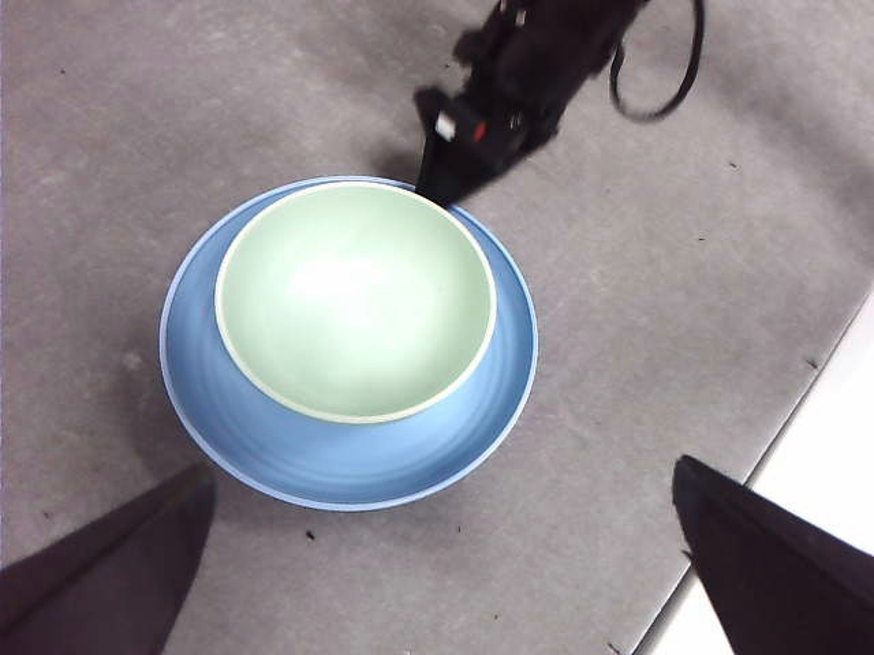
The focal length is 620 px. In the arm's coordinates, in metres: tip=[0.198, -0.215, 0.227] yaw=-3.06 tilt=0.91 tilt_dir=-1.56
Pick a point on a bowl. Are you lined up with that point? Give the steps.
Bowl: pixel (354, 299)
Going straight down, the gripper lands at: (410, 612)
Gap right in the image ≈ -0.038 m
Gap up in the image ≈ 0.154 m
Image right, in the arm's axes = (cos(yaw), sin(yaw)) = (cos(-3.06), sin(-3.06)) = (-0.997, -0.082)
Image up, in the arm's axes = (-sin(yaw), cos(yaw)) = (0.082, -0.997)
Move = gap right × image right + gap up × image up = -0.038 × (-0.997, -0.082) + 0.154 × (0.082, -0.997) = (0.051, -0.150) m
New position = tip + move = (0.198, -0.215) + (0.051, -0.150) = (0.249, -0.365) m
Distance to move = √(0.051² + (-0.150)²) = 0.158 m
Lined up (within 0.02 m)? 0.158 ≥ 0.02, so no
